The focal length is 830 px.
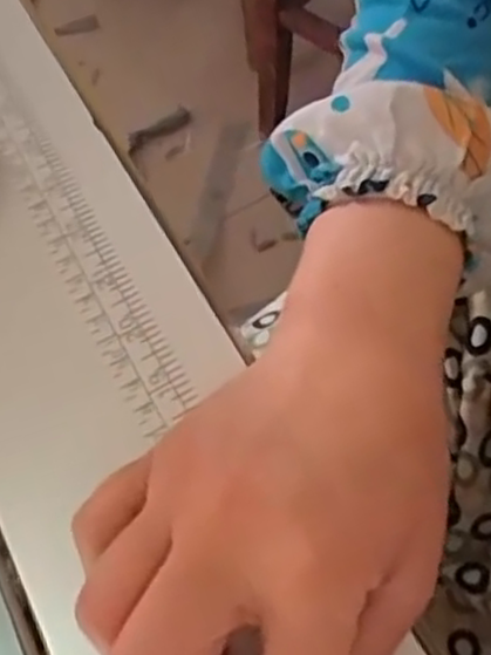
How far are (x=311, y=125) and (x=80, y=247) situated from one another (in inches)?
4.13

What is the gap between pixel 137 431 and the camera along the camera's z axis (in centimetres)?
30.3

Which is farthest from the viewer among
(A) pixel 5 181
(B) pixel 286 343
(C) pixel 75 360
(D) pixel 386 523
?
(A) pixel 5 181

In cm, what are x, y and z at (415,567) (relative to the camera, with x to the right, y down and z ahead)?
(4.8, 6.6, 25.5)

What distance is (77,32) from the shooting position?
1.30 metres

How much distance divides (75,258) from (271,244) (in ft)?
2.75

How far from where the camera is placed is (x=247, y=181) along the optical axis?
3.836 ft

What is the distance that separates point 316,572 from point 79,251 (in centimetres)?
16.2

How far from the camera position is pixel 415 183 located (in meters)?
0.29

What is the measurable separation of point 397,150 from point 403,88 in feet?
0.09

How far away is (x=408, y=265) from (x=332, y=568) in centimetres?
10.1

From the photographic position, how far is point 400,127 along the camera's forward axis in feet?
0.96

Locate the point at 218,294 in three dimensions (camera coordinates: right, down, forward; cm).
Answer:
(-3.7, -4.8, 113.2)

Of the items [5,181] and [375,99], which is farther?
[5,181]

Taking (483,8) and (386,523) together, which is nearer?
(386,523)

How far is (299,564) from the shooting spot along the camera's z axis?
0.747ft

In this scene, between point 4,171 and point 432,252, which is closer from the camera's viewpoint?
point 432,252

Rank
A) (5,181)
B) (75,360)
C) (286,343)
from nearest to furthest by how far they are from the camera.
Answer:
1. (286,343)
2. (75,360)
3. (5,181)

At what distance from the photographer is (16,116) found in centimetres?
36.1

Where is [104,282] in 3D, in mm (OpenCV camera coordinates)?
(-55, -18, 325)

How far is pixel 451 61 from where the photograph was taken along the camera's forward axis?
31.0 centimetres

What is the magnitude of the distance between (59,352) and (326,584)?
5.32 inches

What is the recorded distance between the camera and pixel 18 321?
31.6 cm
